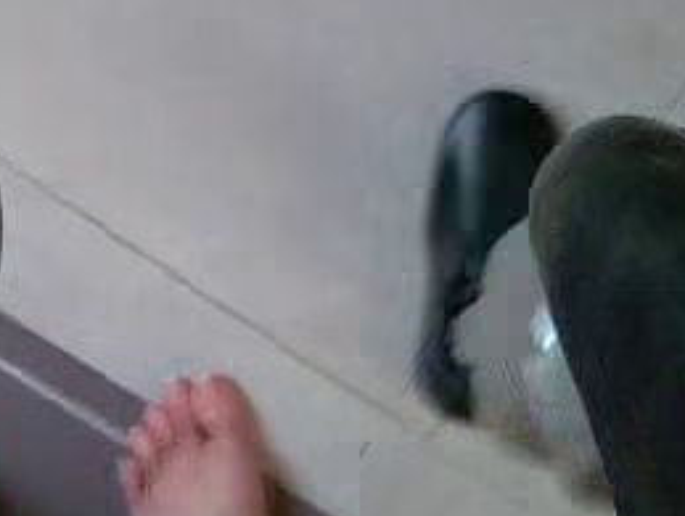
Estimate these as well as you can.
Point (22, 377) — depth? Use a full sentence. -> The estimated depth of point (22, 377) from the camera is 64.4 cm.
In the actual world, point (387, 459) is how far from point (432, 459)? Tell me briefly. -> The straight-line distance between point (387, 459) and point (432, 459) is 2.7 cm.
Along the viewing direction, how far away is point (646, 308)? Tell me briefly. -> The depth of point (646, 308) is 8.3 cm.
Say the depth of point (387, 496). Use a full sentence. -> From where the picture was taken, point (387, 496) is about 68.9 cm away.
If I'm looking through this camera, how far away is point (46, 141)? Tell me briefly. -> Looking through the camera, point (46, 141) is about 64.1 cm away.
What's the distance from my viewpoint to point (432, 459)? Use a full sentence. -> The distance between the camera and point (432, 459) comes out to 68.2 cm.
Tell me the distance between point (387, 496) and point (22, 377). Tell me briefly. -> The 3D distance between point (387, 496) and point (22, 377) comes to 23.8 cm.
